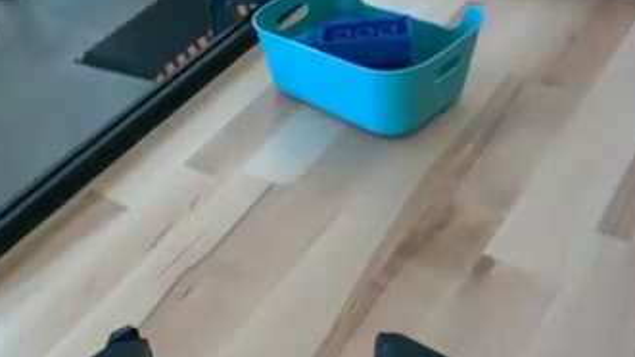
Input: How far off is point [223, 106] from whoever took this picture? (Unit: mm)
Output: 511 mm.
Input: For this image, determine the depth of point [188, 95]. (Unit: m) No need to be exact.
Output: 0.53 m.
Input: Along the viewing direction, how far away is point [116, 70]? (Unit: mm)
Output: 2281 mm.
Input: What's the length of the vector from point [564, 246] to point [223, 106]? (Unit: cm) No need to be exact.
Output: 27 cm.
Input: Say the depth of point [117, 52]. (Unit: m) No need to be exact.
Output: 2.35 m.
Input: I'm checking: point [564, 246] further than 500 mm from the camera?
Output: No.
